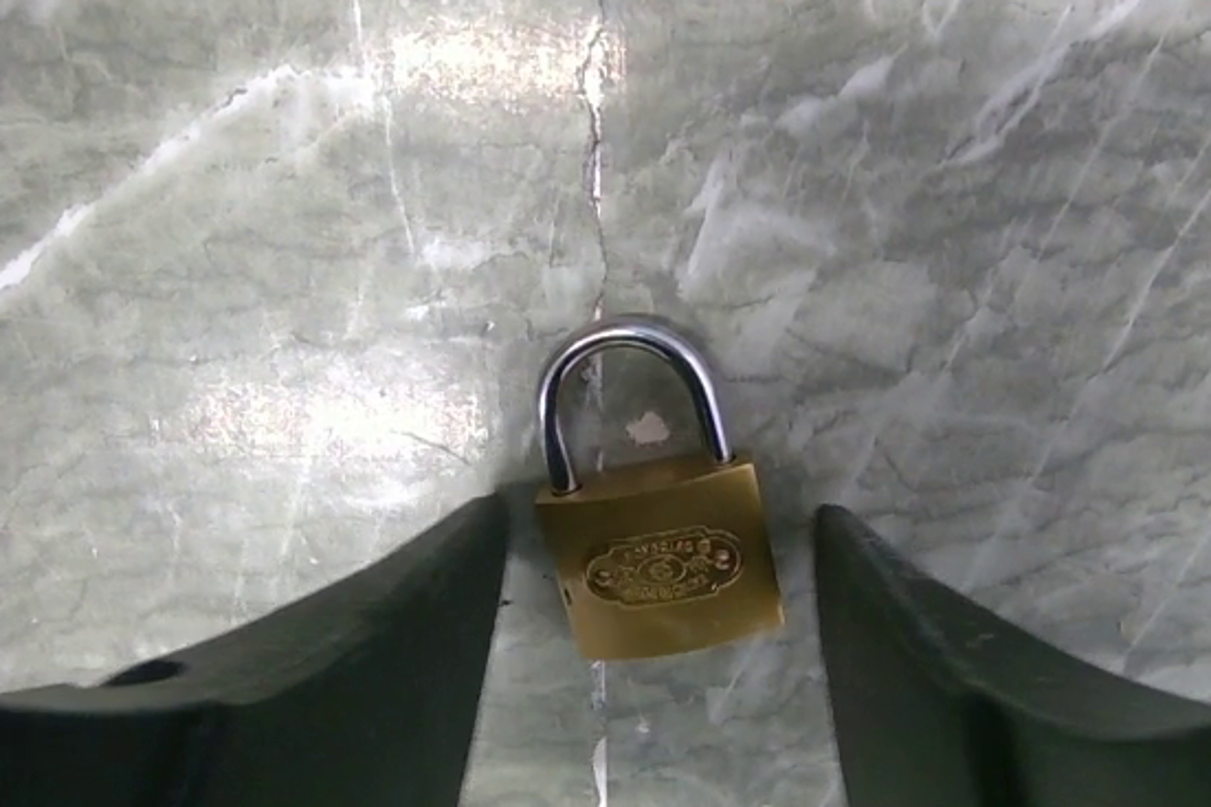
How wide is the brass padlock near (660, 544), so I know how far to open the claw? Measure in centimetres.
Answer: 4 centimetres.
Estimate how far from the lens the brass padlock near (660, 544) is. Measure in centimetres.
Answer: 14 centimetres.
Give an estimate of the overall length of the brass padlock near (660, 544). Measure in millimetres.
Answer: 58 millimetres.
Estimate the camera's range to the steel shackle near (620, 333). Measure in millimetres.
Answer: 142 millimetres.
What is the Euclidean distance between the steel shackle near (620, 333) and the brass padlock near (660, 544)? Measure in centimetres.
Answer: 4 centimetres.
